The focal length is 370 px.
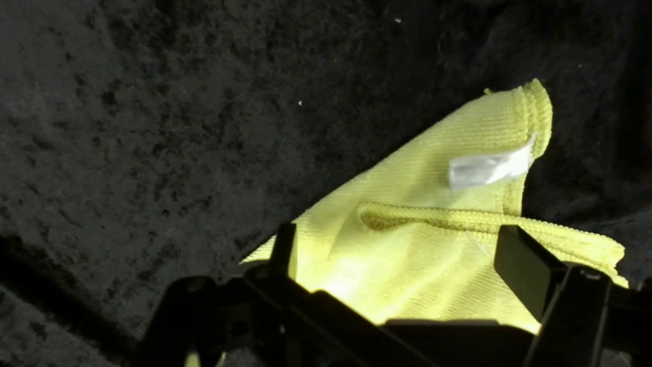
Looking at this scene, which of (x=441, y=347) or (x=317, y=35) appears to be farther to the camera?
(x=317, y=35)

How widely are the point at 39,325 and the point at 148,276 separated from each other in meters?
0.097

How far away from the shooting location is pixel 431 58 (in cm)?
17.0

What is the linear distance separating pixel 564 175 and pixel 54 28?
259mm

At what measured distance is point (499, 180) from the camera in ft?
0.534

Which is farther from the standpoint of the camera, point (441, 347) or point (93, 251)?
point (93, 251)

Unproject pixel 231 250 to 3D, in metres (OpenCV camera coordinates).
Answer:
(-0.057, 0.038, 0.221)

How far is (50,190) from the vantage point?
21.6cm

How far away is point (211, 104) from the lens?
18.8 centimetres

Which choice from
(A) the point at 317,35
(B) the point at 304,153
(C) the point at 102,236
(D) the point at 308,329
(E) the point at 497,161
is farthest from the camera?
(C) the point at 102,236

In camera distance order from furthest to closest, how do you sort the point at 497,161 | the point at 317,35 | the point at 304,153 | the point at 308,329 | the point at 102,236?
the point at 102,236, the point at 304,153, the point at 317,35, the point at 497,161, the point at 308,329

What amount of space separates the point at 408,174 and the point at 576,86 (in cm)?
8.6

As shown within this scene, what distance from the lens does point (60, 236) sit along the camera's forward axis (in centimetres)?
22.8

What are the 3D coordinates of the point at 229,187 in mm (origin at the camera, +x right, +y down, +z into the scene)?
(-54, 1, 205)

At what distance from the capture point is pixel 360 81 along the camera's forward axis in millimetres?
177

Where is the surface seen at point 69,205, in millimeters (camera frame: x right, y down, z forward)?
(-151, 12, 219)

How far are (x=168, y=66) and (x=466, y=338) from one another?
0.174 metres

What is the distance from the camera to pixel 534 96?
0.483ft

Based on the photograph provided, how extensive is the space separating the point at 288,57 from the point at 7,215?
0.646 ft

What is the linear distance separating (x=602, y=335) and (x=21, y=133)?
0.266 m

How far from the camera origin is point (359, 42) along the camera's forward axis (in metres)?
0.171

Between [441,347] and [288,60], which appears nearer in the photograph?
[441,347]

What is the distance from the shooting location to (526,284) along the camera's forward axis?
0.137 meters
